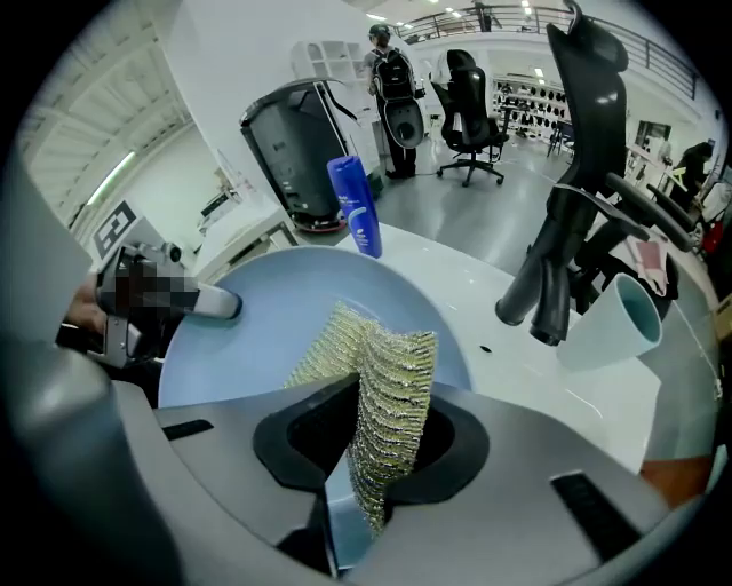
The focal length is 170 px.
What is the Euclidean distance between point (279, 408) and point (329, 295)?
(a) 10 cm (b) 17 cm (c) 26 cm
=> a
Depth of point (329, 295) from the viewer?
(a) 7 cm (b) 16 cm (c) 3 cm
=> b
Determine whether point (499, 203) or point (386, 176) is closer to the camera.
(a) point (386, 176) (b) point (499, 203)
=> b
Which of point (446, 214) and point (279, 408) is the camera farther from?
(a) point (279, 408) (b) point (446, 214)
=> b
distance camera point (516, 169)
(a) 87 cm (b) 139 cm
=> b
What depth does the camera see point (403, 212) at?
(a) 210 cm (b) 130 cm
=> b
